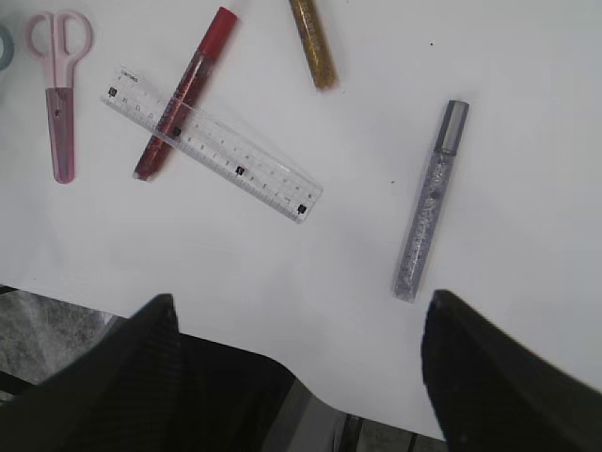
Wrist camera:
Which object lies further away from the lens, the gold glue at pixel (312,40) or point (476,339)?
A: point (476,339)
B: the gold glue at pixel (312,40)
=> B
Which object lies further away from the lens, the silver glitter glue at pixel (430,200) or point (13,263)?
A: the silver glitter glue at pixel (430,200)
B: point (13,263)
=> B
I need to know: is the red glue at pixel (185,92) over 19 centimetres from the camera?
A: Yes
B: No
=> A
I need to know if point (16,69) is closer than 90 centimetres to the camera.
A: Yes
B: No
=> A
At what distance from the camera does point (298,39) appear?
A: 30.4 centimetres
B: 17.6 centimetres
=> A
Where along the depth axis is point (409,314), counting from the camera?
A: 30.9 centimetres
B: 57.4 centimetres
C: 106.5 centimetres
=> A
